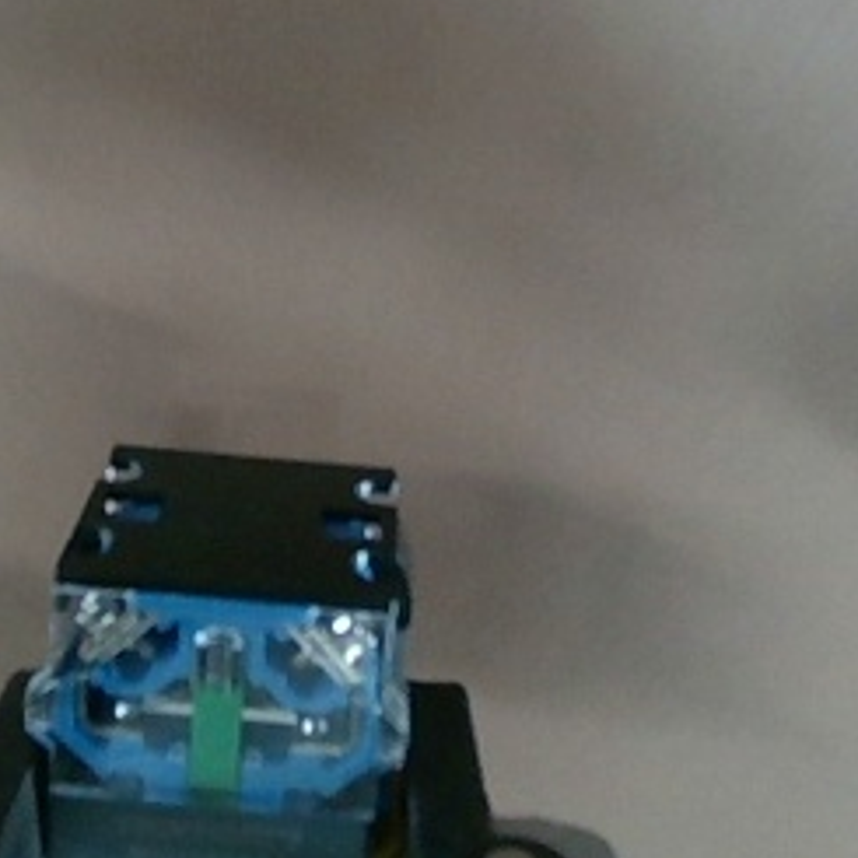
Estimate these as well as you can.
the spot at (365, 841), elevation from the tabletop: 1.8 inches
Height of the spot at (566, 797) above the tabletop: 0.0 inches
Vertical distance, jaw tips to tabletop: 0.9 inches
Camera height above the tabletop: 6.3 inches
